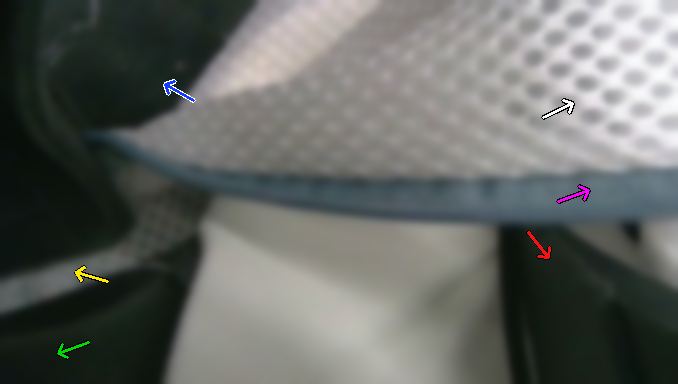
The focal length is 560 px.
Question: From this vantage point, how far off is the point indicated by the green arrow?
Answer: 68 mm

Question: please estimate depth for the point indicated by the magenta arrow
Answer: 80 mm

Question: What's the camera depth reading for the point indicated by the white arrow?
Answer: 79 mm

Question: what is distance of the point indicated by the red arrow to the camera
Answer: 108 mm

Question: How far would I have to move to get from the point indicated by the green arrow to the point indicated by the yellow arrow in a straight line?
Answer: 100 mm

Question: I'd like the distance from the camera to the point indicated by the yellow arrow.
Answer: 160 mm

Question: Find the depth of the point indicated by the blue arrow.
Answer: 163 mm

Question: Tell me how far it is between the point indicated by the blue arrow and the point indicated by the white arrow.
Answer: 120 mm

